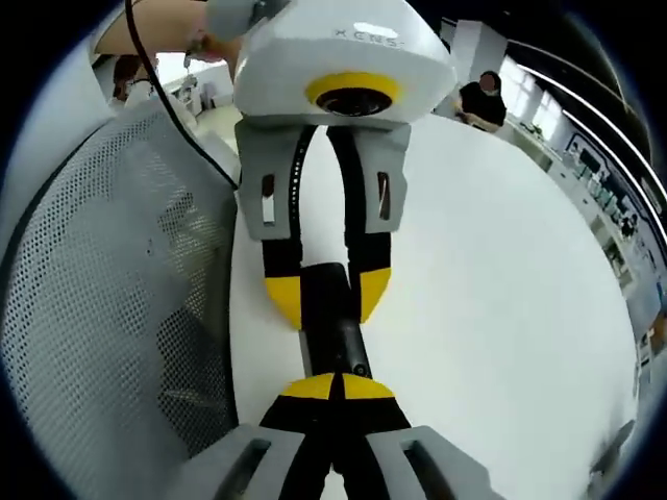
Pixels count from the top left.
Q: Which sits closer to the camera, the spot at pixel x=401, y=270 or the spot at pixel x=438, y=366, in this frame?
A: the spot at pixel x=438, y=366
Q: How far off is the remote control located at x=331, y=318 from whoever took this picture?
A: 16.0 centimeters
Q: Camera-to-spot at pixel x=507, y=206 range?
A: 30.1 centimeters
Q: Depth of the spot at pixel x=440, y=403 from the viewer?
A: 13.1 centimeters
Q: Next, the distance between the remote control located at x=331, y=318 and the spot at pixel x=401, y=270.
A: 8.3 centimeters
